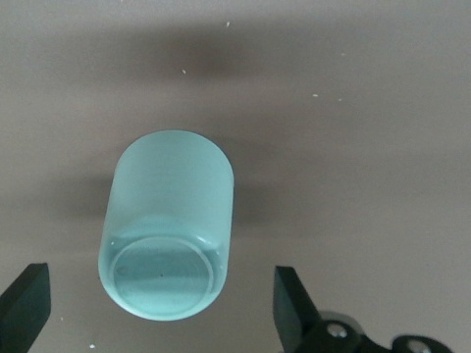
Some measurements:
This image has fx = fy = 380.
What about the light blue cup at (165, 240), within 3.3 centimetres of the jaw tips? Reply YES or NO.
YES

